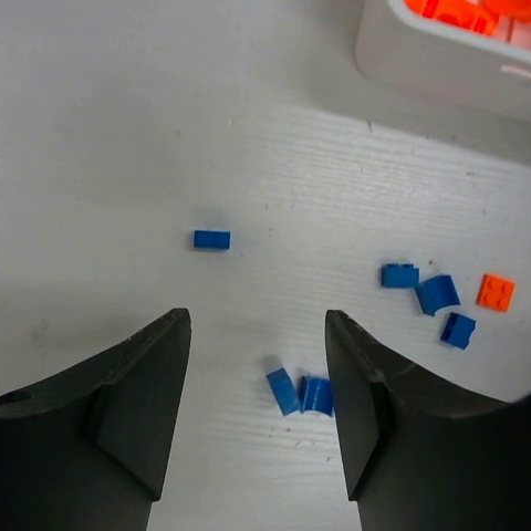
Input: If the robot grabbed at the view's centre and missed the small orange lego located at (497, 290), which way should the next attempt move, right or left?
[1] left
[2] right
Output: [2] right
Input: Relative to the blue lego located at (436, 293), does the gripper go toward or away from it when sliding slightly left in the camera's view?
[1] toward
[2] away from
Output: [2] away from
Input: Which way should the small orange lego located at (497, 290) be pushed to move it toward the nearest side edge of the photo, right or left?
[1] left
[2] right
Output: [2] right
